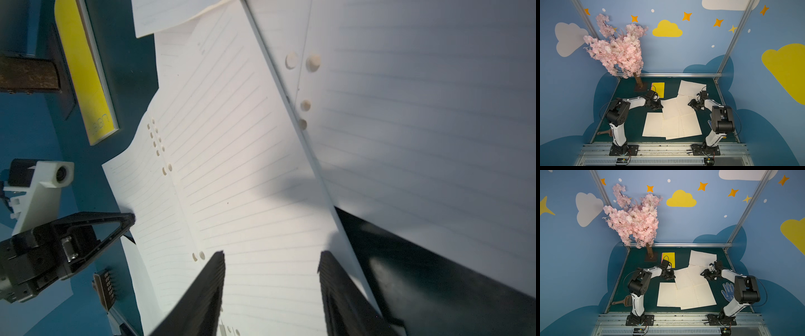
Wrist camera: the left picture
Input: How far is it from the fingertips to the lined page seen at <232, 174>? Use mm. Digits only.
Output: 67
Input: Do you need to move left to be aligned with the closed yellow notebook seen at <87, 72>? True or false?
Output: True.
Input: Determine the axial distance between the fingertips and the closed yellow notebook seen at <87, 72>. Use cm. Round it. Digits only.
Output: 24
